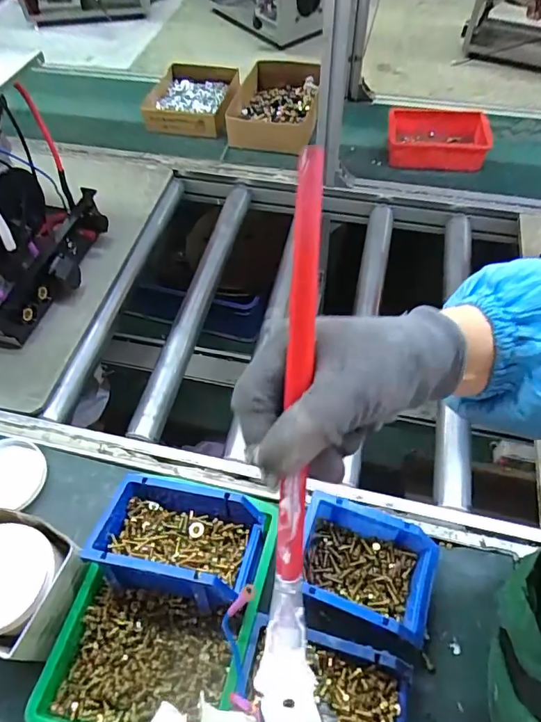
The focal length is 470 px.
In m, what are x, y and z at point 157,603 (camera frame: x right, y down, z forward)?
(-0.118, 0.253, 0.494)

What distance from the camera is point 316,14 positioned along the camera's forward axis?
1.117m

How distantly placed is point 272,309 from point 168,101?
0.584m

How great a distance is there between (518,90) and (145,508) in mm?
1214

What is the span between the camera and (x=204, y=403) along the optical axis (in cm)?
137.6

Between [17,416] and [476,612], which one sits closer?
[476,612]

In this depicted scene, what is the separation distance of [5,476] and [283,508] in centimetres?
49.6

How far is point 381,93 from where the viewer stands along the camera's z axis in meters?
1.077

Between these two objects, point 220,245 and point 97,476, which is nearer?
point 97,476

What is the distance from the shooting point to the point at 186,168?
978 millimetres

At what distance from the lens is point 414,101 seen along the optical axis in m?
1.078

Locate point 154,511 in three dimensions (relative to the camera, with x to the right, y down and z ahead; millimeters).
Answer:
(-129, 168, 529)

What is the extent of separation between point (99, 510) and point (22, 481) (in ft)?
0.346

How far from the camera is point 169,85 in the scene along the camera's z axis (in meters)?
1.075

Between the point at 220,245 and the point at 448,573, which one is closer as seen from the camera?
the point at 448,573

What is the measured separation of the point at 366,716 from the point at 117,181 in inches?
36.88

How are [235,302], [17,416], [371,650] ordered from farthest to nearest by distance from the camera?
1. [235,302]
2. [17,416]
3. [371,650]

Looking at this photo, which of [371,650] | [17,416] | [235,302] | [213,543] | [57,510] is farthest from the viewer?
[235,302]

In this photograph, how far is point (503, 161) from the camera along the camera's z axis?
96.3cm

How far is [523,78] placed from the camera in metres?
1.118

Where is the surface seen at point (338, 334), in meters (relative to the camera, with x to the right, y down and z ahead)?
(0.036, -0.014, 0.249)

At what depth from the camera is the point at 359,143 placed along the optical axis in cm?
101.4

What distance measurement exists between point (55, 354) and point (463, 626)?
656 millimetres
